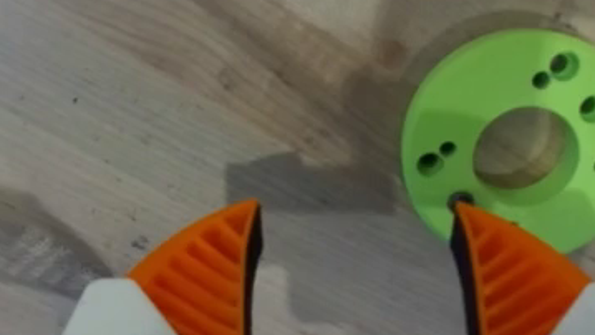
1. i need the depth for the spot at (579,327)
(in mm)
114 mm or so.
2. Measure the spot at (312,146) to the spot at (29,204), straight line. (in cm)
Straight line: 12.4 cm.
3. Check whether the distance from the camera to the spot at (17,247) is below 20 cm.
no
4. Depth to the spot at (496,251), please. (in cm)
That's 14.9 cm.
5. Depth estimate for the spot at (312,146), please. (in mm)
It's about 242 mm away.
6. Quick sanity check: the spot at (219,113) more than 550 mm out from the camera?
no
